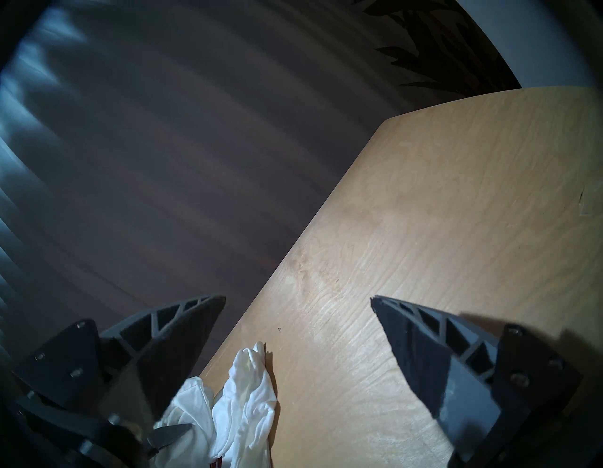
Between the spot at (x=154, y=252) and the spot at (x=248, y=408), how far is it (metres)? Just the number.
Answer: 0.942
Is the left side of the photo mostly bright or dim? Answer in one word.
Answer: Dim
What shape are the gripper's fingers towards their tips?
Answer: Tapered to a point
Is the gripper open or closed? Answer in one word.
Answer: Open
